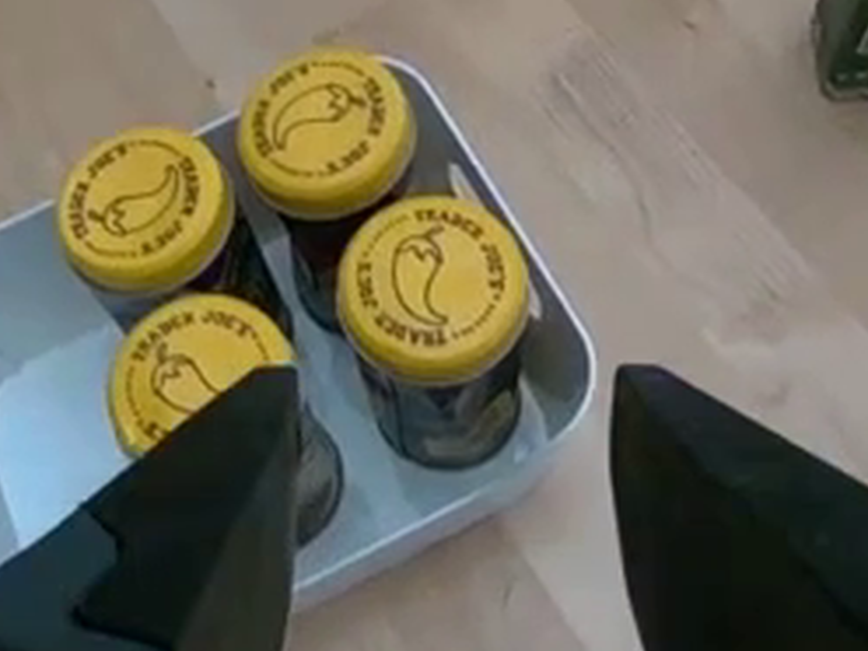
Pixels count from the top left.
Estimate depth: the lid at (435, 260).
29.4 cm

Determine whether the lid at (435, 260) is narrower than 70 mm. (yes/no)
Yes

